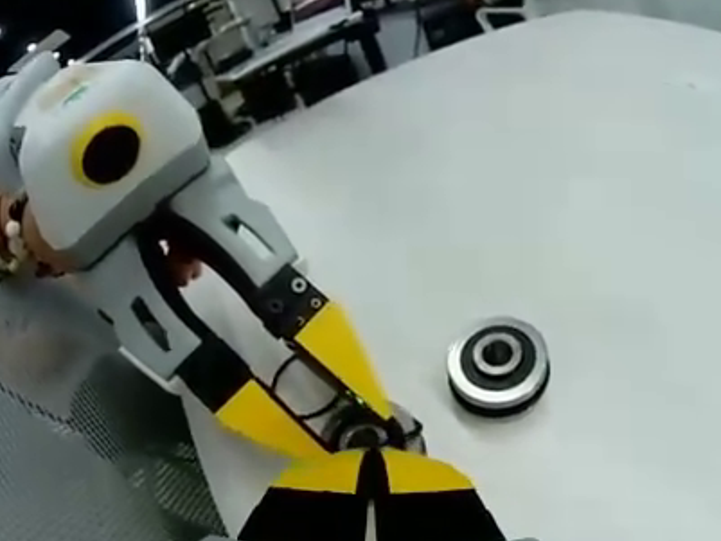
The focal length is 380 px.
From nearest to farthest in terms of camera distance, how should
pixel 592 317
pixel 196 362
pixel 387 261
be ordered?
1. pixel 196 362
2. pixel 592 317
3. pixel 387 261

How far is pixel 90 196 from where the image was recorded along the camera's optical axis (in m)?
0.106

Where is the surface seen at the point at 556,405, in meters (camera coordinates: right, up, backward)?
(0.080, -0.056, -0.135)

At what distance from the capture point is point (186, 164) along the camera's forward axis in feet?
0.450

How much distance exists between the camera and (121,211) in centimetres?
12.2

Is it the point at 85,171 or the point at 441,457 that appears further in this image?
the point at 441,457

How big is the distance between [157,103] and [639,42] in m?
0.742

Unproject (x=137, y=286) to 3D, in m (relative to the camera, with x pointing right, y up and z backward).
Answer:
(-0.088, -0.007, -0.132)

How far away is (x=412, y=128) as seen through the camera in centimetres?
38.0

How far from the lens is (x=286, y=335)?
5.26 inches

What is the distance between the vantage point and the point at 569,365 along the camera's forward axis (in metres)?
0.145

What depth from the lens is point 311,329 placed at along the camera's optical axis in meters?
0.135

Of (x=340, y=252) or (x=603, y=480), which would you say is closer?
(x=603, y=480)

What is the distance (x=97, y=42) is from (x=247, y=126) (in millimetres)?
2933

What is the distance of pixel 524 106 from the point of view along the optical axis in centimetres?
34.4

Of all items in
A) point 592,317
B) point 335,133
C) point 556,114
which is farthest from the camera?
point 335,133

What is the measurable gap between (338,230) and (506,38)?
618 mm

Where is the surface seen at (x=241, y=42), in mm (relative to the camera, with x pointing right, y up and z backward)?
(-1283, 2414, -3383)

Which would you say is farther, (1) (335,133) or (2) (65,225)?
(1) (335,133)

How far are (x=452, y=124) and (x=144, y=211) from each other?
12.20 inches

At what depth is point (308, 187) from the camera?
0.351m

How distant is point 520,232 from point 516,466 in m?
0.139

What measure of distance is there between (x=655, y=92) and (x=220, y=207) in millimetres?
450
